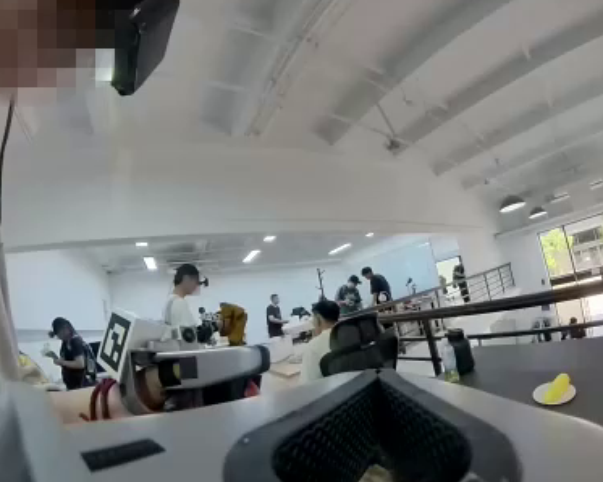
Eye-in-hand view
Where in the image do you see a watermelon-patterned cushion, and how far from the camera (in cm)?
watermelon-patterned cushion not visible
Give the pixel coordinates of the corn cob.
<556, 387>
